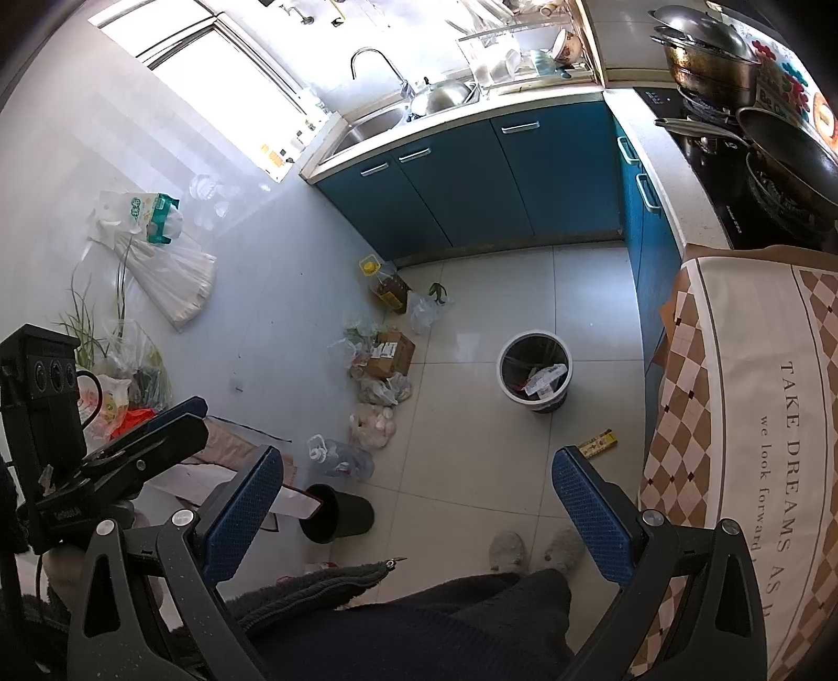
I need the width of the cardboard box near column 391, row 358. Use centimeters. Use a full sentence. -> The estimated width of the cardboard box near column 391, row 358 is 17.8 centimeters.
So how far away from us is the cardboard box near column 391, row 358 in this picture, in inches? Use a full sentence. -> The camera is separated from the cardboard box near column 391, row 358 by 54.6 inches.
